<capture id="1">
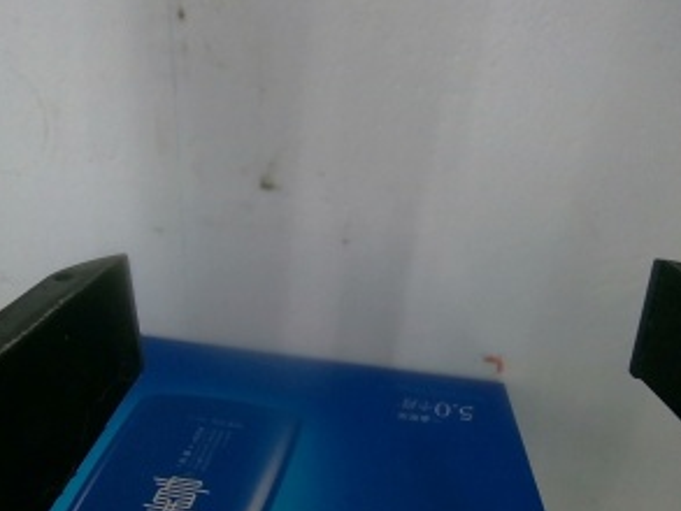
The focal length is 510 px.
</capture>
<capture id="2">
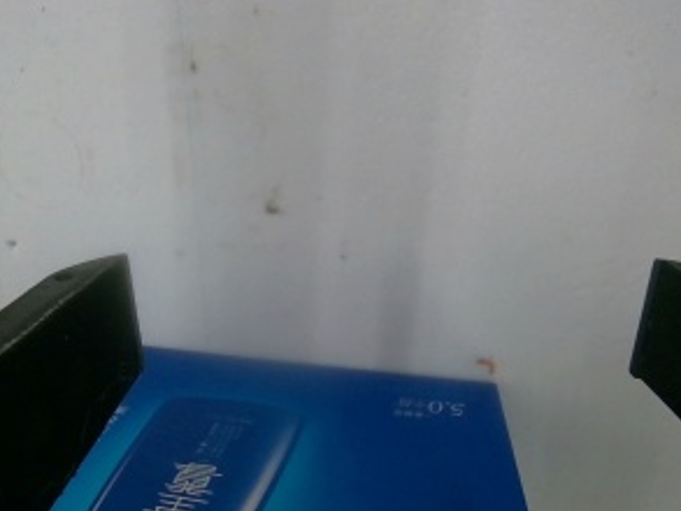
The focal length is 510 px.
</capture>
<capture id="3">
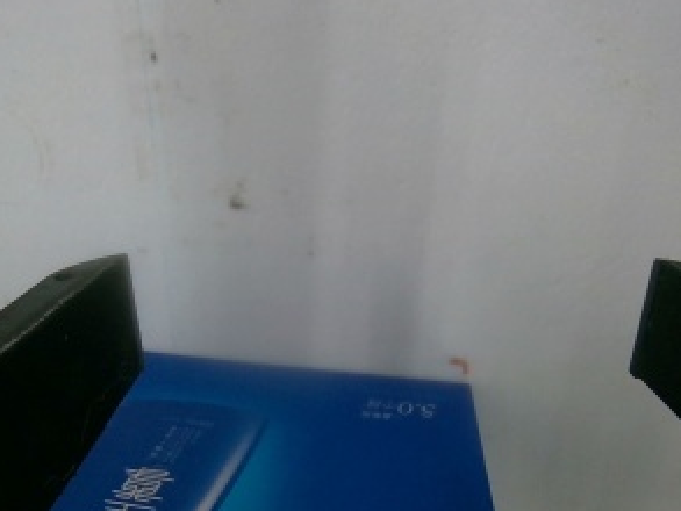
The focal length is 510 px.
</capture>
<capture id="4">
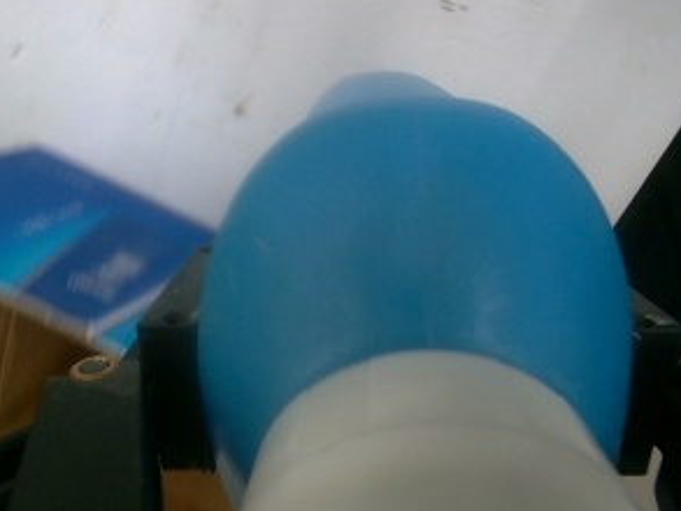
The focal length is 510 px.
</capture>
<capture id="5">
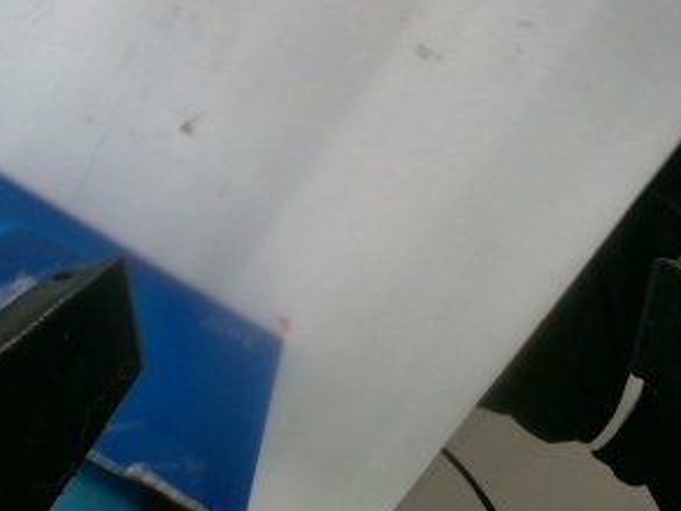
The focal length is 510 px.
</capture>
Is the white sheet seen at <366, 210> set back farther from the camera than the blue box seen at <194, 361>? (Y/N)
Y.
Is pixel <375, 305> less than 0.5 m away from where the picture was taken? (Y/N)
Y.
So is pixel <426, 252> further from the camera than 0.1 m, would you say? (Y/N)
Y.
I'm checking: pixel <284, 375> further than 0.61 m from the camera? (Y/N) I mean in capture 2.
N.
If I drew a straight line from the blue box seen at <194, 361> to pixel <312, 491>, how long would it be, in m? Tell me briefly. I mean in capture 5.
About 0.176 m, straight-line.
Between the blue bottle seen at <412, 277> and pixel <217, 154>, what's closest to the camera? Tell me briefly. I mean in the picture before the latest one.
The blue bottle seen at <412, 277>, it seems.
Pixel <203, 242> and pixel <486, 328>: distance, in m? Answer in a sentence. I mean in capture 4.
It's about 0.297 m.
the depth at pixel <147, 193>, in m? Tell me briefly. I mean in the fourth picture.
Approximately 0.358 m.
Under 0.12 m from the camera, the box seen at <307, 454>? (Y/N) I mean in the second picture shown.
N.
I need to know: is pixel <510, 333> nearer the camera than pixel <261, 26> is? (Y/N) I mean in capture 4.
Y.
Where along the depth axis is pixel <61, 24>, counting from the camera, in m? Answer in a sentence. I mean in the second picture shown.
Pixel <61, 24> sits about 0.239 m away.
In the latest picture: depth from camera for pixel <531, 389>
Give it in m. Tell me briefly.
Roughly 0.452 m.
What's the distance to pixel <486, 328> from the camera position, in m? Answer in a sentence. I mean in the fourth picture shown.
Its depth is about 0.065 m.
